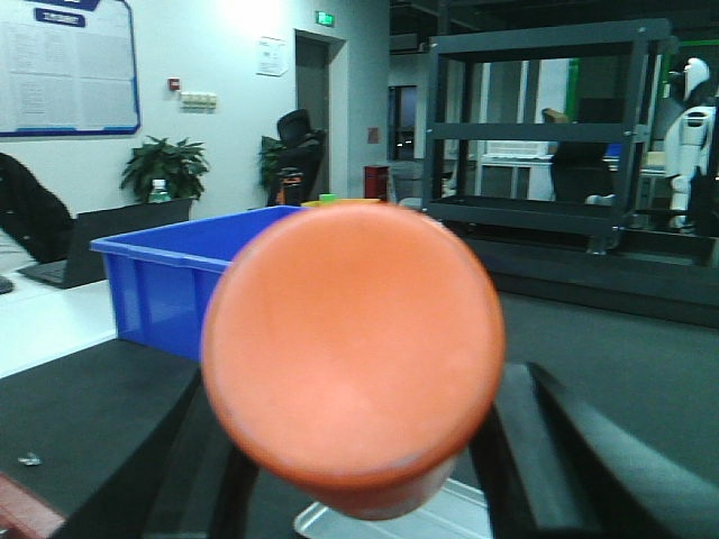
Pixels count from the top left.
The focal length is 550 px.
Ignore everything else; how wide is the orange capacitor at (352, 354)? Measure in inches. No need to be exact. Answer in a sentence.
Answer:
To grasp the orange capacitor at (352, 354), the gripper must open about 2 in.
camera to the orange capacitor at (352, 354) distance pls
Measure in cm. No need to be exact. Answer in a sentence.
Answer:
In this image, the depth of the orange capacitor at (352, 354) is roughly 9 cm.
